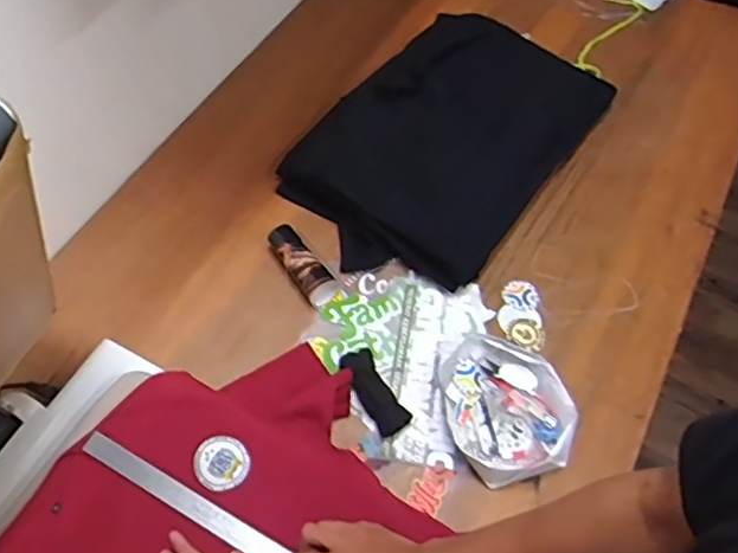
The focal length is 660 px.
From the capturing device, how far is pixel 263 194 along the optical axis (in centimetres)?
112.0

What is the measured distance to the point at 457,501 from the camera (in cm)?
87.1

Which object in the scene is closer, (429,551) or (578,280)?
(429,551)

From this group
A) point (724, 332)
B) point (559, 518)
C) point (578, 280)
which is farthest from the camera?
point (724, 332)

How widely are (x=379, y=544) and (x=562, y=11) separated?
119.1 centimetres

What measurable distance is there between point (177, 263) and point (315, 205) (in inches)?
9.68

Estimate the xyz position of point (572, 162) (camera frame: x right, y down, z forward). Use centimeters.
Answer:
(36.1, -20.2, 119.3)

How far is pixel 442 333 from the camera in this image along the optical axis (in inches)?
39.24

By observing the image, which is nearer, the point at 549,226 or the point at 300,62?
the point at 549,226

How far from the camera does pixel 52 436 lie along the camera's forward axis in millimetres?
772

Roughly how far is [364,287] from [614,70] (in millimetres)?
696

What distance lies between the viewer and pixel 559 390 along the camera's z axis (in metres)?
0.929

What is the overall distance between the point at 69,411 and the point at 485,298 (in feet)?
2.011

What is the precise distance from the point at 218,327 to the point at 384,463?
1.051ft

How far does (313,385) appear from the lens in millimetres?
905

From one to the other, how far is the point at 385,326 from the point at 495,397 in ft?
0.616

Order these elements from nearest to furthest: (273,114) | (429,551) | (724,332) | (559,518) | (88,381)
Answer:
(559,518) → (429,551) → (88,381) → (273,114) → (724,332)

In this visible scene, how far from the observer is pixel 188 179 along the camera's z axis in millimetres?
1141

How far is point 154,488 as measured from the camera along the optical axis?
0.749 m

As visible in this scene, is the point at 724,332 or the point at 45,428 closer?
the point at 45,428

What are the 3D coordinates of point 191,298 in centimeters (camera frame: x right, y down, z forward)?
(-27.8, 3.5, 102.1)

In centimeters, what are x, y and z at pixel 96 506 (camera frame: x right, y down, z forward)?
(-30.7, 25.9, 73.3)

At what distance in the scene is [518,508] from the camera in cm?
87.4
